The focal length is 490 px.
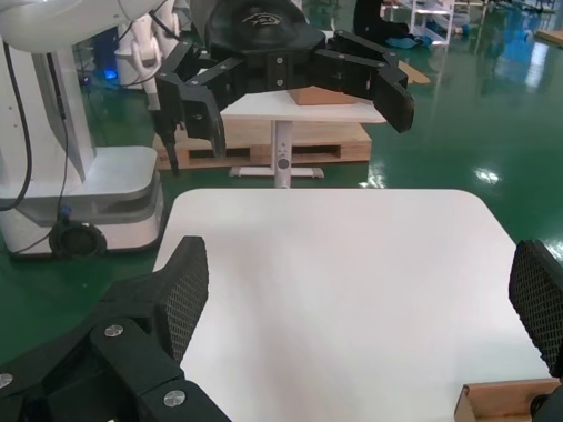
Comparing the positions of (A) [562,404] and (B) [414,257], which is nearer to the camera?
(A) [562,404]

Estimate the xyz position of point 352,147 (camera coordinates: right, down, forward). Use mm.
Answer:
(388, -343, 2591)

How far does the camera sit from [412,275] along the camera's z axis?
0.675 meters

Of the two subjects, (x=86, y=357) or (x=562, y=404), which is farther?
(x=86, y=357)

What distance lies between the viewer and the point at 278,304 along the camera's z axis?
0.654 m

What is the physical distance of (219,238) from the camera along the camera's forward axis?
31.46 inches

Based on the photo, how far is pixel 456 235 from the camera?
2.428 ft

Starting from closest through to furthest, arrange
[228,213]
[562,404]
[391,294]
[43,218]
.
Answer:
[562,404]
[391,294]
[228,213]
[43,218]

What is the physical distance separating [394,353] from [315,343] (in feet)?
0.316

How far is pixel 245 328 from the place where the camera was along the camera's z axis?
2.048 ft

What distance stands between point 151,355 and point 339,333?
530mm

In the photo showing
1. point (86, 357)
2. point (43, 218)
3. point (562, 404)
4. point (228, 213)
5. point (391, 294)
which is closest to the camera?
point (562, 404)

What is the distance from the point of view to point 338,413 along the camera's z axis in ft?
1.656

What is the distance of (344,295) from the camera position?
0.654 meters

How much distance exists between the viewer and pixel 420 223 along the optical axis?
78.0 cm

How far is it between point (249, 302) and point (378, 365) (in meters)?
0.200

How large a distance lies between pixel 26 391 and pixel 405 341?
1.775ft

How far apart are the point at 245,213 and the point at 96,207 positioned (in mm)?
1174

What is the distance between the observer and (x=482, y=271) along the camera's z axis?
66.8cm

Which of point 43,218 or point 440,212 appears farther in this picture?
point 43,218

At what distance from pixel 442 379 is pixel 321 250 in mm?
282

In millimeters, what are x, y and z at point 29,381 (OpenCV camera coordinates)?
(-45, 31, 91)

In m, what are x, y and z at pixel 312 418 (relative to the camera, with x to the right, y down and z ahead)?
(0.034, 0.219, 0.504)
